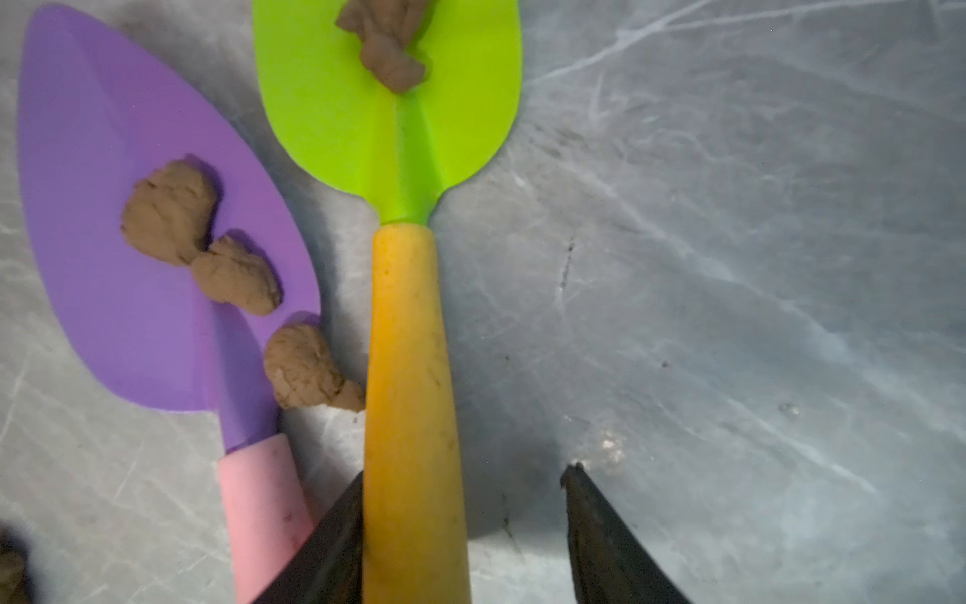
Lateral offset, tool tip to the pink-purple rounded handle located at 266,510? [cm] left by 6
